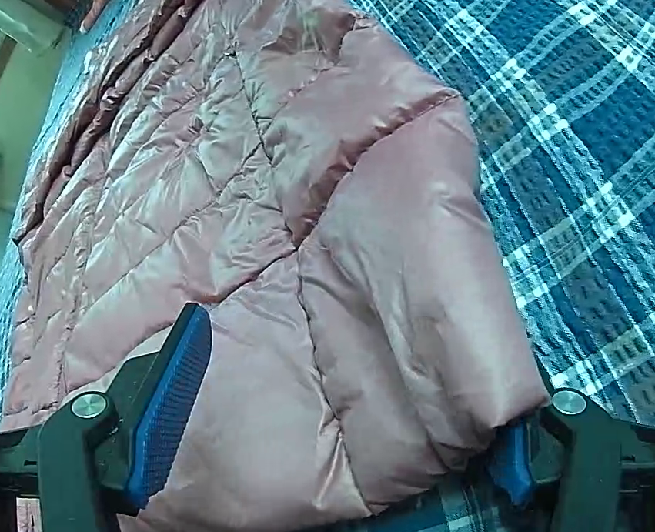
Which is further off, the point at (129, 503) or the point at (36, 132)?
point at (36, 132)
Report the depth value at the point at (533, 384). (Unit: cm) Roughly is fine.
8
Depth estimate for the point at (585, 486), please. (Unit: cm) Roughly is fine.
6
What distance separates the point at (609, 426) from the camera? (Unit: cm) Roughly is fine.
7
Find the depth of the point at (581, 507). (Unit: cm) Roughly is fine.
6
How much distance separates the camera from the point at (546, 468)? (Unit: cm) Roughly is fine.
7
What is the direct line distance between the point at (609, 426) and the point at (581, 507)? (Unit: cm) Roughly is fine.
2
